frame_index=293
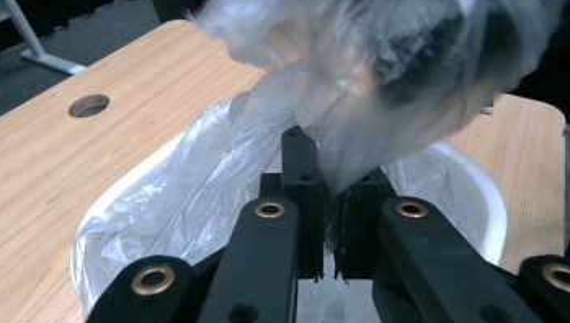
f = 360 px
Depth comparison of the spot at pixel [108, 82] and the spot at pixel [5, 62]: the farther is the spot at pixel [5, 62].
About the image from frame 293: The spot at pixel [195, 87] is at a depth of 0.47 m.
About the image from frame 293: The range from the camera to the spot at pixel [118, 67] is 0.51 m.
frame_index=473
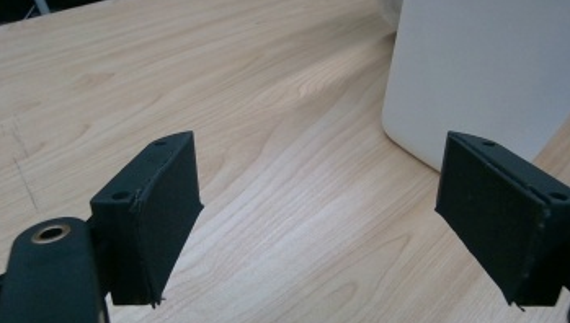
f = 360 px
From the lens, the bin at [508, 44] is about 0.17 m away.
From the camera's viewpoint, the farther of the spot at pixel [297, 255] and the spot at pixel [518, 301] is the spot at pixel [297, 255].
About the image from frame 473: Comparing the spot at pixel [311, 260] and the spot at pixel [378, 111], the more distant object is the spot at pixel [378, 111].
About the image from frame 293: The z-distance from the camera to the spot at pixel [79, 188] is 0.35 m.
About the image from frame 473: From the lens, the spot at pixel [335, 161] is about 0.26 m away.
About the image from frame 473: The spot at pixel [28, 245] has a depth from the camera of 0.06 m.
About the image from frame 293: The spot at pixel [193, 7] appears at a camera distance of 1.44 m.
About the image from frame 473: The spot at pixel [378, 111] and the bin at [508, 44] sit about 0.14 m from each other.
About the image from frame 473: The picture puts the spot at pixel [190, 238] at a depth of 0.21 m.
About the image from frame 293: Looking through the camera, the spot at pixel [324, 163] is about 0.09 m away.
